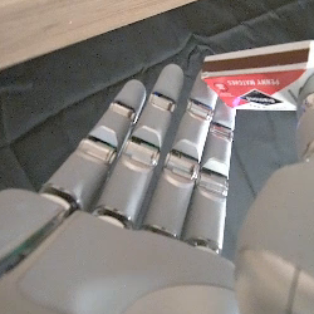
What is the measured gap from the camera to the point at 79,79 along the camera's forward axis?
537 millimetres

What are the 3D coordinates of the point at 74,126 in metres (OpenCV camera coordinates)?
(-0.147, -0.052, 0.539)

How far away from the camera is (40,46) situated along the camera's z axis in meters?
0.484

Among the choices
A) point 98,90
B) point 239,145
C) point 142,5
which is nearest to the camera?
point 142,5

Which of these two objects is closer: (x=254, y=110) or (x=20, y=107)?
(x=20, y=107)

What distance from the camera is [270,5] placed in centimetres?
61.1

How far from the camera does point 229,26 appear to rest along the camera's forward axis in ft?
1.936

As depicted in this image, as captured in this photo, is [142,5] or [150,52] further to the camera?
[150,52]

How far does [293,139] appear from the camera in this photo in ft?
2.081

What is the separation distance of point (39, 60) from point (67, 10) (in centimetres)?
14.2

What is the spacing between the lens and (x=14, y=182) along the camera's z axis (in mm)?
526

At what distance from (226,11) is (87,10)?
12.09 inches

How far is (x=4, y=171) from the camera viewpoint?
1.712 ft

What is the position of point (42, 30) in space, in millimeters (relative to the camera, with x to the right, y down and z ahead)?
(-164, -170, 438)

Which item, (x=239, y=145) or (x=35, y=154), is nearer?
(x=35, y=154)

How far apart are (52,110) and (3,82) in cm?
8.5

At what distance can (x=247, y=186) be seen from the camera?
2.004ft

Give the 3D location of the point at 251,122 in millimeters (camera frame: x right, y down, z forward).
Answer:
(215, -72, 607)

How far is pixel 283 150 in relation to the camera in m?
0.628

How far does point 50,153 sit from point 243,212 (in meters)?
0.410

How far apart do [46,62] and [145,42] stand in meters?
0.180

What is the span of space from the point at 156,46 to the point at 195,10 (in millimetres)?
112

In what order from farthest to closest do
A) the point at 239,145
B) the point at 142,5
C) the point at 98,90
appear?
the point at 239,145 > the point at 98,90 > the point at 142,5
